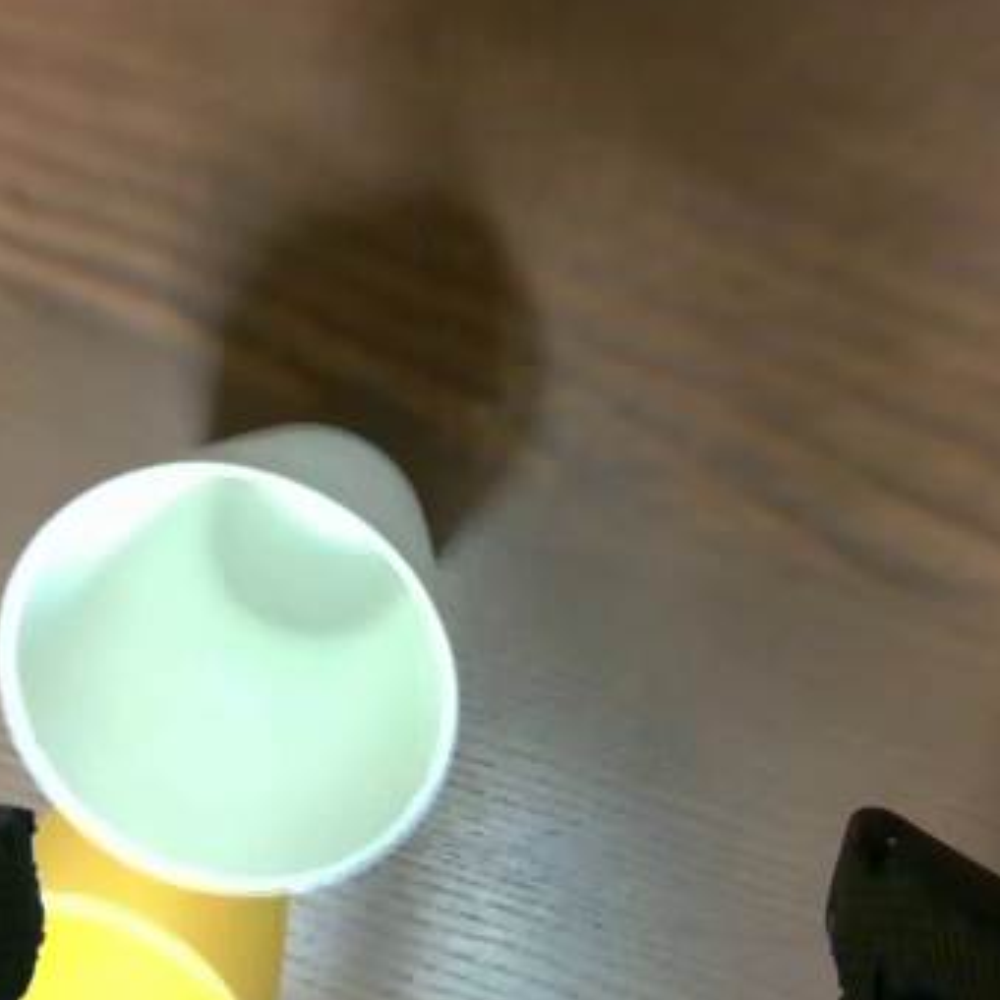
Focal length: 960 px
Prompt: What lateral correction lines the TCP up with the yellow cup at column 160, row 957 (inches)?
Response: The arm's lateral step to align the jaws with the yellow cup at column 160, row 957 is 1.8 inches left.

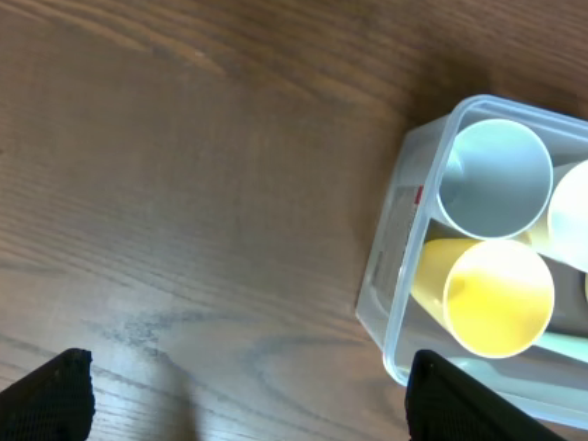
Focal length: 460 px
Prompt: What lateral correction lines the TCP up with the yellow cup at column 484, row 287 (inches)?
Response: The arm's lateral step to align the jaws with the yellow cup at column 484, row 287 is 6.7 inches right.

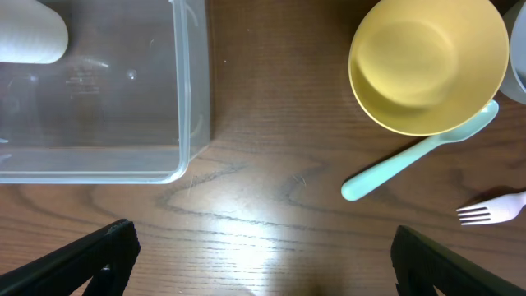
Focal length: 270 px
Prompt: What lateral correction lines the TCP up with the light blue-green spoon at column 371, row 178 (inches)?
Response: The arm's lateral step to align the jaws with the light blue-green spoon at column 371, row 178 is 4.4 inches right.

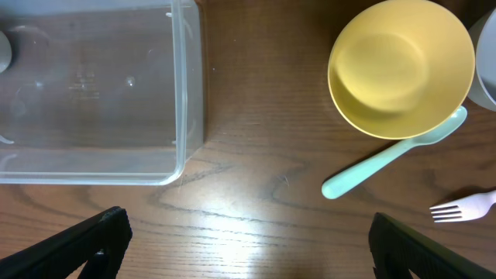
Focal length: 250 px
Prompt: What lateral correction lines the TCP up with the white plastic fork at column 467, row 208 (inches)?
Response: The arm's lateral step to align the jaws with the white plastic fork at column 467, row 208 is 9.0 inches right.

